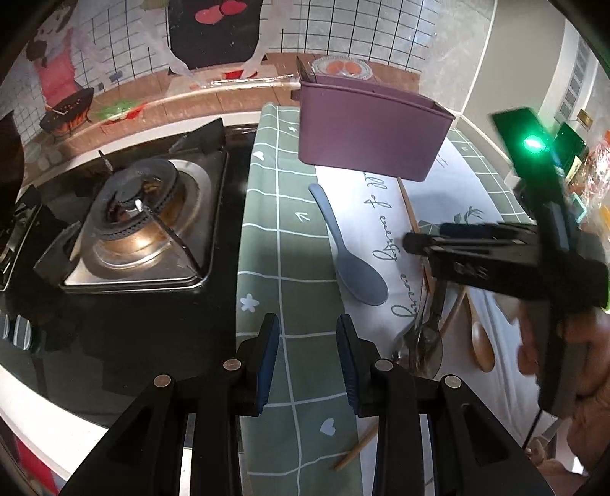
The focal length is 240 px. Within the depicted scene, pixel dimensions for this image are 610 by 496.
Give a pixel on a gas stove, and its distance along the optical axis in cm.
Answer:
(137,225), 17.5 cm

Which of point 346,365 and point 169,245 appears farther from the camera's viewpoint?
point 169,245

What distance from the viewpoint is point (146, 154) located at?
291 mm

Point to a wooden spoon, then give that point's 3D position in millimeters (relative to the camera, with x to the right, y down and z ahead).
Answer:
[478, 339], at (161, 83, 161)

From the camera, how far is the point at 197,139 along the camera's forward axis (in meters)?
0.240

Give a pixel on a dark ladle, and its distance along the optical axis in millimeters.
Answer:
(431, 336), 160 millimeters

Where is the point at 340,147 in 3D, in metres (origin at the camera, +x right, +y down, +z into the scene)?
(0.043, -0.122, 0.265)

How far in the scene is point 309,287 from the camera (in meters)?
0.187

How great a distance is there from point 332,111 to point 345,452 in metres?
0.312

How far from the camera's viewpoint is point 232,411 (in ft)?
0.184

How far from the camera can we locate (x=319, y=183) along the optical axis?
0.270 meters

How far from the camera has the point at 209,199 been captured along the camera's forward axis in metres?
0.230

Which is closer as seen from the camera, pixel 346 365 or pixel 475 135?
pixel 346 365

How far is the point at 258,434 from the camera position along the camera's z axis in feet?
0.356

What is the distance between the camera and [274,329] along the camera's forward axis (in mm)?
105

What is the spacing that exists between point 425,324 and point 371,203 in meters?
0.146

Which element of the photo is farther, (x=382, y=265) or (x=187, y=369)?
(x=382, y=265)

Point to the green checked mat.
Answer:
[289,244]

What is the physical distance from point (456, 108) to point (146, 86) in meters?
0.675

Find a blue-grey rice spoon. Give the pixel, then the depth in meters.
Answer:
(360, 278), 0.199 meters

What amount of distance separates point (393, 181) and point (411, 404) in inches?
11.17

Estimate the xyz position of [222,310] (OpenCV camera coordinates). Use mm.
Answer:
(-63, 48, 168)

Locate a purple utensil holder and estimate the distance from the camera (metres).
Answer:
[370,133], 0.244 metres
